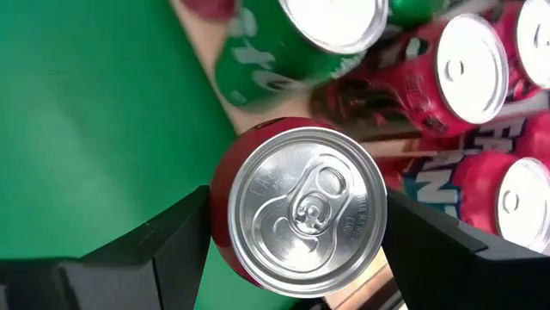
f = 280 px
<question>Work out how far the red metal can seen at <299, 207> is from the camera's viewpoint. (in cm) Leave out the unit.</question>
<answer>8.7</answer>
<question>Tell me the distance from the camera to the spot at pixel <258, 91>. (in cm) Leave out the unit.</question>
<answer>17.0</answer>
<question>From where the camera stands, is the spot at pixel <432, 294> or the spot at pixel <510, 147> closer?</question>
<answer>spot at pixel <432, 294></answer>
<question>Which has the larger distance to the camera, the spot at pixel <353, 167> or the spot at pixel <512, 46>?</question>
<answer>spot at pixel <512, 46></answer>
<question>From the camera's point of view, is the spot at pixel <264, 190> or the spot at pixel <438, 56> farther away?</question>
<answer>spot at pixel <438, 56></answer>
